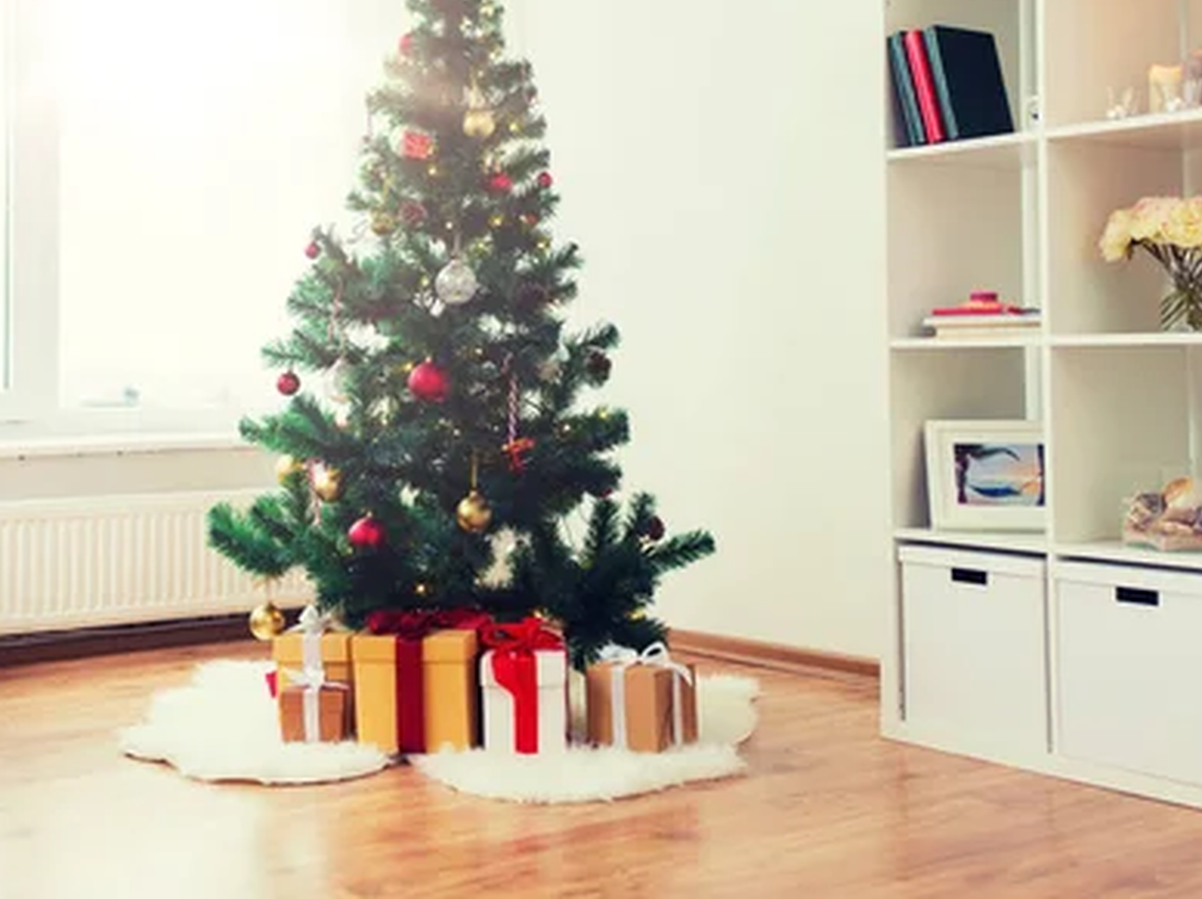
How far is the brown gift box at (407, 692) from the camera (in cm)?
319.7
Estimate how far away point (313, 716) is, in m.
3.232
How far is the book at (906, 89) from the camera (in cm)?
340.2
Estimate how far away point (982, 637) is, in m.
3.195
